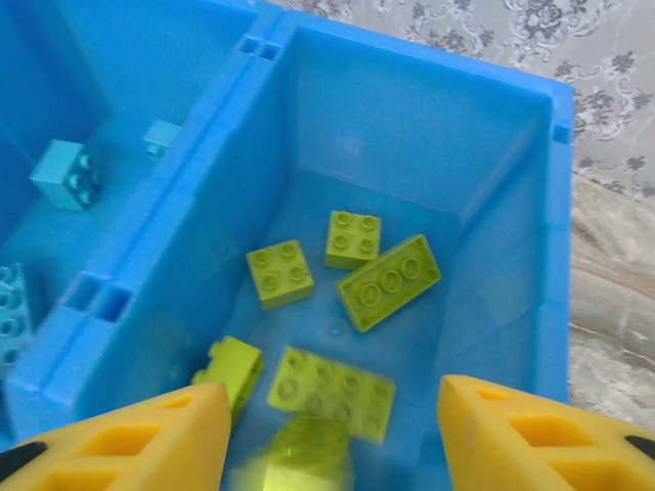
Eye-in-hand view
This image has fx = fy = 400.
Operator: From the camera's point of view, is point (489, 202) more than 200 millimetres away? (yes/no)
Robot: yes
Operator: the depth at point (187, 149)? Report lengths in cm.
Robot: about 15.9 centimetres
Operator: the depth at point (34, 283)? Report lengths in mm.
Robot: about 228 millimetres
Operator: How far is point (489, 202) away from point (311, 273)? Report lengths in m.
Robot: about 0.117 metres
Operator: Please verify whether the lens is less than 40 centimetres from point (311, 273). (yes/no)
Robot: yes
